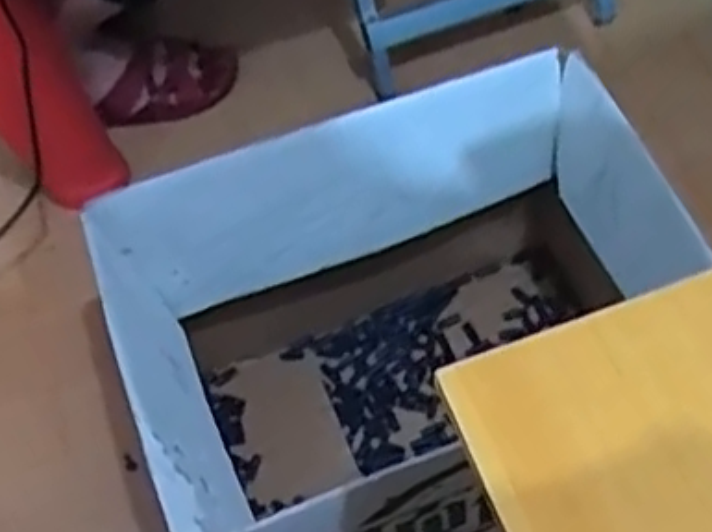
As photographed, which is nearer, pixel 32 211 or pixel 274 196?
pixel 274 196

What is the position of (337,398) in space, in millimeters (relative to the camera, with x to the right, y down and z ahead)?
(-17, 122, 958)

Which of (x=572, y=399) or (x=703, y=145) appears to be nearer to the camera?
(x=572, y=399)

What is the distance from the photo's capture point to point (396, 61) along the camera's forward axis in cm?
119.8

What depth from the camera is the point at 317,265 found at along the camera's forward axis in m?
0.861

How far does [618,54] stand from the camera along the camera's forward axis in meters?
1.247

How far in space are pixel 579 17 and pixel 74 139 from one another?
0.595 metres

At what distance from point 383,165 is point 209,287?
0.172 meters

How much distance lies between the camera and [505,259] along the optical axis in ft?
3.423

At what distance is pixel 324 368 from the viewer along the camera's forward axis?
974 millimetres

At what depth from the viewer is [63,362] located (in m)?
0.971

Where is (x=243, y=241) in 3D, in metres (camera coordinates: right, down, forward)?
(-0.088, -0.019, 0.824)

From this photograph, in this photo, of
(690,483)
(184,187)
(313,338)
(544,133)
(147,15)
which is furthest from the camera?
(147,15)

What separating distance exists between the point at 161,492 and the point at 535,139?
1.395ft

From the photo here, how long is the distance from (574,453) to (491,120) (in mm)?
481

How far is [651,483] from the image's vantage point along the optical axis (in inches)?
14.42

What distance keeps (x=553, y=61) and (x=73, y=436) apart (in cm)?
54.6

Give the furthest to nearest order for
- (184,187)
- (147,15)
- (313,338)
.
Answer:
1. (147,15)
2. (313,338)
3. (184,187)

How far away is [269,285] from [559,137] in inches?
10.58

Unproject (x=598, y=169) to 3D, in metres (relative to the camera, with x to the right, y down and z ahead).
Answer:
(0.188, -0.075, 0.805)

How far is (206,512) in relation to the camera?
64.7 cm

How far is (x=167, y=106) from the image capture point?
1176 millimetres

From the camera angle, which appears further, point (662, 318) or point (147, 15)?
point (147, 15)
